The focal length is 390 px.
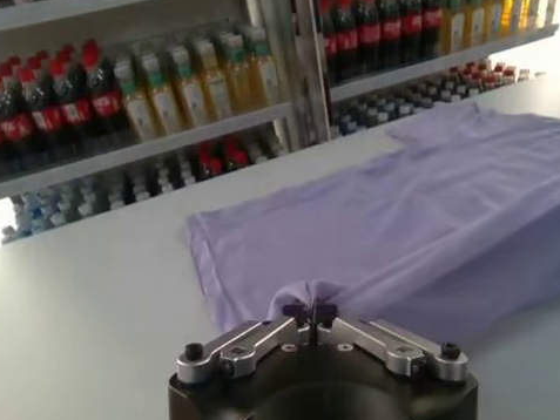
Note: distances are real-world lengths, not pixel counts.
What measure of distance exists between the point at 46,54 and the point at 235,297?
106.4 cm

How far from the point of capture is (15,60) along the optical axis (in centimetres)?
106.7

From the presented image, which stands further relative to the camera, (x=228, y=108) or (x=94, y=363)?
(x=228, y=108)

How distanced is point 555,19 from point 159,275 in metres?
1.547

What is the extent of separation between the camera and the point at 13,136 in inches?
36.96

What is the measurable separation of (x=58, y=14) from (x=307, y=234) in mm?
829

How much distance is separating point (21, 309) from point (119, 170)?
35.59 inches

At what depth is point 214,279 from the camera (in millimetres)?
391

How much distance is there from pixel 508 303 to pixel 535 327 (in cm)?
2.3

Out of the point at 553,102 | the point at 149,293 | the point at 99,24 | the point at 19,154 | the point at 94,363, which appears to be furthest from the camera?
the point at 99,24

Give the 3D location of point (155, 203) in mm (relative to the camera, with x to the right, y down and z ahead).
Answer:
(-177, -9, 554)

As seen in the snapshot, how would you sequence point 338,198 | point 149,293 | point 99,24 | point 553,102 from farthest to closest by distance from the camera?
point 99,24
point 553,102
point 338,198
point 149,293

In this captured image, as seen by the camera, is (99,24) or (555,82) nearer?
(555,82)

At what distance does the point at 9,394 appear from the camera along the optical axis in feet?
1.029

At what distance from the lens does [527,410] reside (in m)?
0.233

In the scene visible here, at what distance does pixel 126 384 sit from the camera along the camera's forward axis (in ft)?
0.994

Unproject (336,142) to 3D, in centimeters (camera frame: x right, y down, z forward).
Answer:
(9.1, -10.8, 62.4)

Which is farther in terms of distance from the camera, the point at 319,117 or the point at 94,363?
the point at 319,117

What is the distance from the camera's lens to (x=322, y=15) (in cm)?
105.3

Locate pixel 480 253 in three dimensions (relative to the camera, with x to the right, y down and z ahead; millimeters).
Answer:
(142, 31, 271)

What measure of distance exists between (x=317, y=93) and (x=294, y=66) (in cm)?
9.7

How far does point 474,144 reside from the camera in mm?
533

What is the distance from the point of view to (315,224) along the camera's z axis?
0.440m
